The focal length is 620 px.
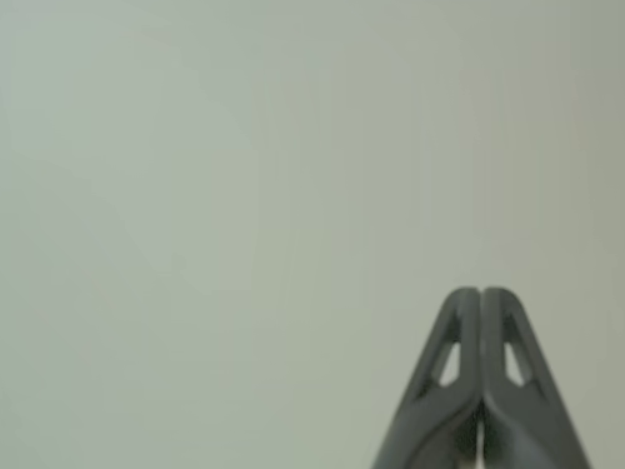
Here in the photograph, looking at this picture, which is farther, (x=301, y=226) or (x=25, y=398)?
(x=25, y=398)

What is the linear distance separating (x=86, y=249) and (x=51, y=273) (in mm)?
55

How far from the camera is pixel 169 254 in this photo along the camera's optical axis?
0.757 meters

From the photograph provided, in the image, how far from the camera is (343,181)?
685mm

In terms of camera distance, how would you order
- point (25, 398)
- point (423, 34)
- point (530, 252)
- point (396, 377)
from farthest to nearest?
point (25, 398), point (396, 377), point (530, 252), point (423, 34)

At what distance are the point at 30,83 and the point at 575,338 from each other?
0.653 metres

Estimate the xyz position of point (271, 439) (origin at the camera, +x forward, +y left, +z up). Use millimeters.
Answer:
(852, 54, -276)

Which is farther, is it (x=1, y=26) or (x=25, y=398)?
(x=25, y=398)

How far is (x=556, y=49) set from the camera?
58.6cm

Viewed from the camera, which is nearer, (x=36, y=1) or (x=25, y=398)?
(x=36, y=1)

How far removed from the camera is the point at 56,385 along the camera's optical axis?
0.862 meters

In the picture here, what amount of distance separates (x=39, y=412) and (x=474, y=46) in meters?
0.710

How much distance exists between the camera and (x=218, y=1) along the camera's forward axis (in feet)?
2.077

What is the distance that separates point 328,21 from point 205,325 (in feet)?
1.260

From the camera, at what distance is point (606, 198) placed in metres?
0.635

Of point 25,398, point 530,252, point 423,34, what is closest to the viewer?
point 423,34

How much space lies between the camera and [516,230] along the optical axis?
669 mm

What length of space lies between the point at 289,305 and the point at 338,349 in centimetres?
8.2

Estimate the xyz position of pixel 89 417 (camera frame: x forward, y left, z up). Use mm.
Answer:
(877, 281, -238)

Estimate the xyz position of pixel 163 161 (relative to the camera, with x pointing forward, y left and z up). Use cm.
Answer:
(71.1, 15.0, 7.4)

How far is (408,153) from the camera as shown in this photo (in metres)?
0.658

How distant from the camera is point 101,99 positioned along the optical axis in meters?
0.694

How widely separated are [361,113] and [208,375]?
39.0cm
